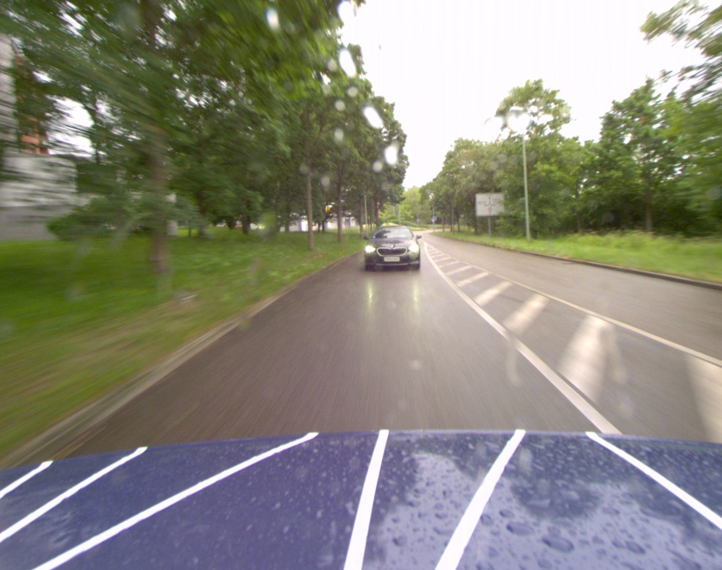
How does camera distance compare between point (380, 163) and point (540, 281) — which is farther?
point (380, 163)

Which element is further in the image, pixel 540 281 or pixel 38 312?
pixel 540 281

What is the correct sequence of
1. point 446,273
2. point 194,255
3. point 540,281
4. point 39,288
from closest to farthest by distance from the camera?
1. point 39,288
2. point 540,281
3. point 446,273
4. point 194,255

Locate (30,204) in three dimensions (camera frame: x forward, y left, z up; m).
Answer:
(5.61, 4.41, 1.11)

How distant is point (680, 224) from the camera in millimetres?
28511

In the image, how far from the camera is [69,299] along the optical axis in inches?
251

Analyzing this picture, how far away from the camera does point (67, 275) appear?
824 cm

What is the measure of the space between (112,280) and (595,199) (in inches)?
1255

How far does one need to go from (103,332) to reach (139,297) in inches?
64.5

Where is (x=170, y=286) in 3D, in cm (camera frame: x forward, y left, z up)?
(719, 322, 1)

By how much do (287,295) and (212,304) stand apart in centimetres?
217

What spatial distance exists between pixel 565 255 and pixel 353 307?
11.4 m

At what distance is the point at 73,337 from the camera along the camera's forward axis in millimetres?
5149

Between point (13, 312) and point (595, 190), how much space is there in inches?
1303

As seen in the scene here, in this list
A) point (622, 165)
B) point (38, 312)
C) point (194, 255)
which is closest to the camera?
point (38, 312)

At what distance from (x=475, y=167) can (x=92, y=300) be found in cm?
3708

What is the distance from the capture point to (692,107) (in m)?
10.0

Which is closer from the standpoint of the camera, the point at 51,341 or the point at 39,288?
the point at 51,341

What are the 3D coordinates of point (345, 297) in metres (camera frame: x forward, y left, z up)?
(9.39, 0.30, -0.26)

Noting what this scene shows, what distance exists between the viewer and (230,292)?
8.74 meters

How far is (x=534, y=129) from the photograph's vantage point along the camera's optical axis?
26.9 m

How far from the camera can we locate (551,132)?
26.2 metres

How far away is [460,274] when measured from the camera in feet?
39.7
